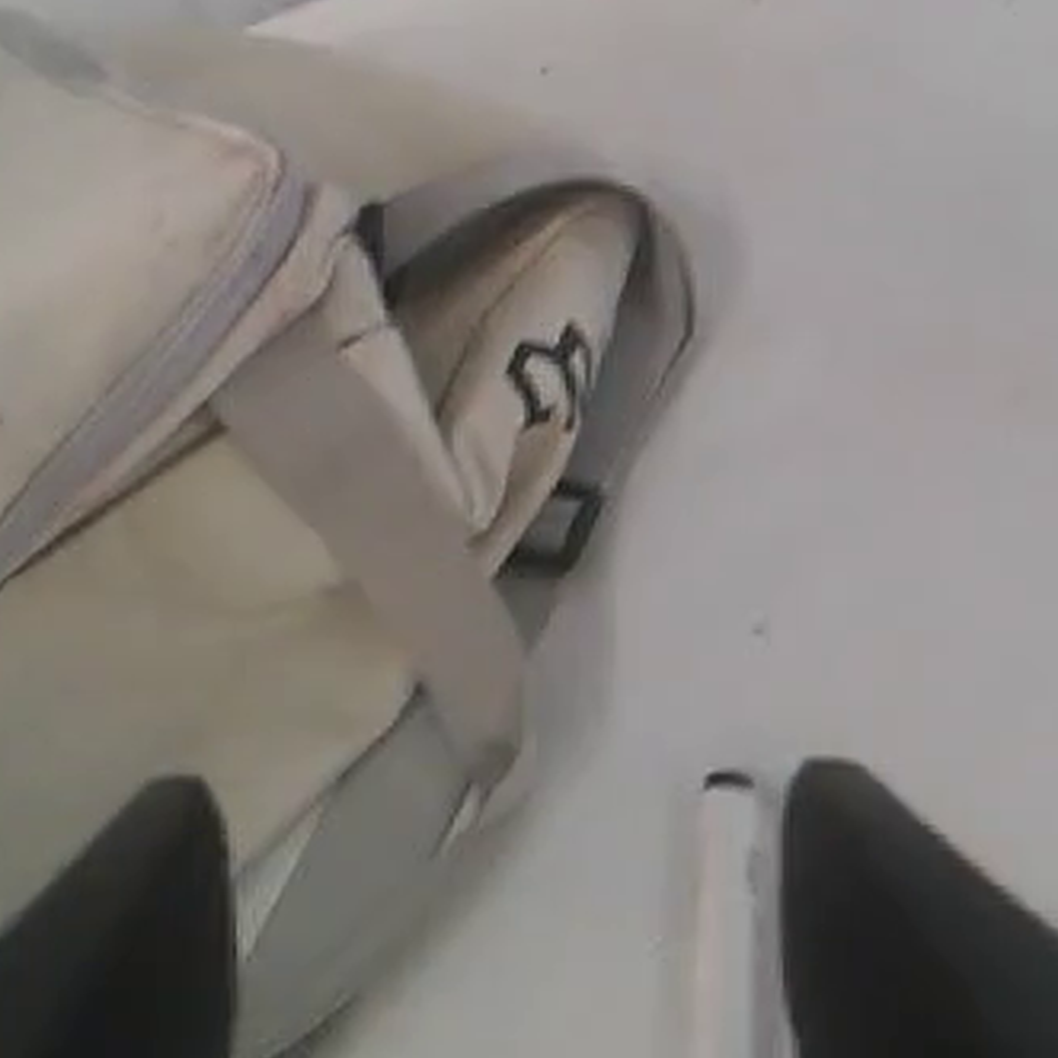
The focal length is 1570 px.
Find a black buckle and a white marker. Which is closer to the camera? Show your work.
Black buckle: pixel (586, 500), depth ≈ 47.5 cm
White marker: pixel (730, 810), depth ≈ 40.6 cm
Comparison: 40.6 < 47.5
Closer: white marker
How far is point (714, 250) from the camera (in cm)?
52.3
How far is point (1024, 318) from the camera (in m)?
0.463
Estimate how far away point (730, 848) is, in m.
0.400
